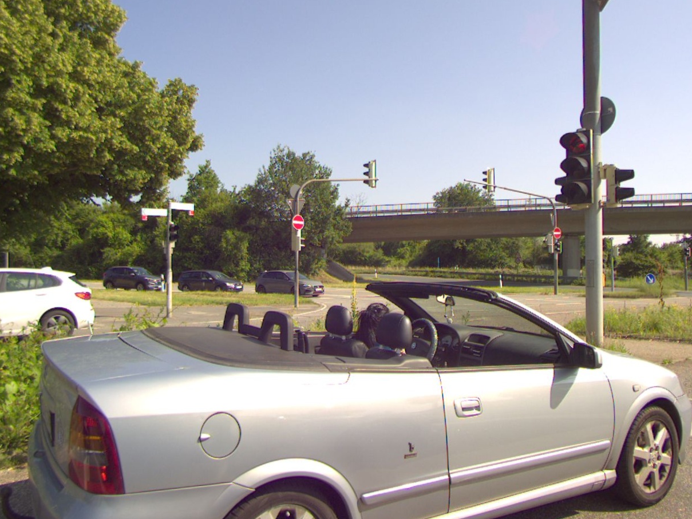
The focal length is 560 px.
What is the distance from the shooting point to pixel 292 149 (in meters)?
48.8

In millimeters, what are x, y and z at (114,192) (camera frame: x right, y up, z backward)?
(-9597, 2650, -22619)

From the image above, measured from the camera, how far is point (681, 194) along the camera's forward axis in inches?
2098

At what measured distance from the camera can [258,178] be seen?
48.3 m

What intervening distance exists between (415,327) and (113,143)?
16773mm

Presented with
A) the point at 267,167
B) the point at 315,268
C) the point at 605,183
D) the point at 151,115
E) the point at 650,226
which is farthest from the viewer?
the point at 650,226

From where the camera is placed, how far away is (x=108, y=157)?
19.0 m

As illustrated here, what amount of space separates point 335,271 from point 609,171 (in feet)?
165

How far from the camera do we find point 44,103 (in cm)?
1728

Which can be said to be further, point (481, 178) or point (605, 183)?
point (481, 178)

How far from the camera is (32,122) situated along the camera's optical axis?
15910 millimetres

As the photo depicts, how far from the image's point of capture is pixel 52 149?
16888 millimetres

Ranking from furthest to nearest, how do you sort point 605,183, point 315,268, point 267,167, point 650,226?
1. point 650,226
2. point 315,268
3. point 267,167
4. point 605,183

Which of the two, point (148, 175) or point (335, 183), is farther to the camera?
point (335, 183)

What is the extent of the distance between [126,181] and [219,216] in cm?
3051

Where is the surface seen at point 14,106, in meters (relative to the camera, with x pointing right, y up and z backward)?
(-9.82, 4.35, -15.98)

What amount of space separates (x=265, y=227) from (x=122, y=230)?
46.0 ft

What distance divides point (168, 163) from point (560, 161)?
15758mm

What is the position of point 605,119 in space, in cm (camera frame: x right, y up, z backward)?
(413, 215, -925)

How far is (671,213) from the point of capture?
183 feet

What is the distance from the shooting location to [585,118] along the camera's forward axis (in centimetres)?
917

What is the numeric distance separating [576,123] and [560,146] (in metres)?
0.64

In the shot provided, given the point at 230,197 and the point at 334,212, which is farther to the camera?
the point at 230,197
